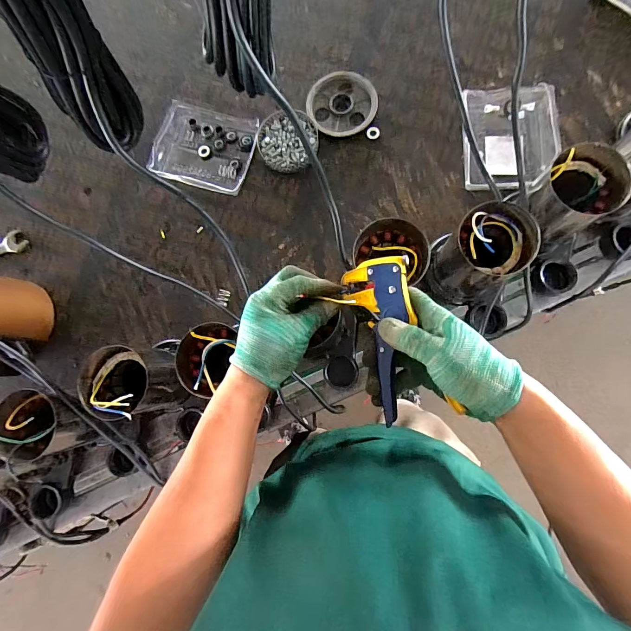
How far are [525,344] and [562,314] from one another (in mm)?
161

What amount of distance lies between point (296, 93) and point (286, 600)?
728mm

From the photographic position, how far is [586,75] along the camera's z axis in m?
0.61

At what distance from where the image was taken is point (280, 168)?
0.63 metres

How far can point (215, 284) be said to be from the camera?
631mm

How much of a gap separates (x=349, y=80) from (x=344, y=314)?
0.43m

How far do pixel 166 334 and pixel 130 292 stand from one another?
103mm

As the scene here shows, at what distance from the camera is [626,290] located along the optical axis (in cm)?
122.5

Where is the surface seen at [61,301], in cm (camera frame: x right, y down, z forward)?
(-46.2, -2.5, 65.5)

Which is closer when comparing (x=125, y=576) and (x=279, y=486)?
(x=125, y=576)

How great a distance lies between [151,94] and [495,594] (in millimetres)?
878

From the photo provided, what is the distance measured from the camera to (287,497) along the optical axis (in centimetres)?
35.6

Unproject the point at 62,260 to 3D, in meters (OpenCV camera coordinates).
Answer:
(-0.475, -0.104, 0.674)

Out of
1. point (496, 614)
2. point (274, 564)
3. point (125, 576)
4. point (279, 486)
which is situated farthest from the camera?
point (279, 486)

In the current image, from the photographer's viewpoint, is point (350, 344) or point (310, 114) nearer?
point (350, 344)

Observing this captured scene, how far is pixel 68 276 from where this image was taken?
669mm

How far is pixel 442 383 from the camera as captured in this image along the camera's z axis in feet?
1.03

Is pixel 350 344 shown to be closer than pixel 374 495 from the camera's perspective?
No

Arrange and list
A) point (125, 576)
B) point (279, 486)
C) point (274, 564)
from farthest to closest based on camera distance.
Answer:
point (279, 486) → point (125, 576) → point (274, 564)

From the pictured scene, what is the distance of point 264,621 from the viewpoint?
0.22 metres

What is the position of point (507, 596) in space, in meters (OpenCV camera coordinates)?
(0.105, 0.154, 0.197)

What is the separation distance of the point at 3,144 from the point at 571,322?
1.47 meters

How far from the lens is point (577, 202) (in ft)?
1.53
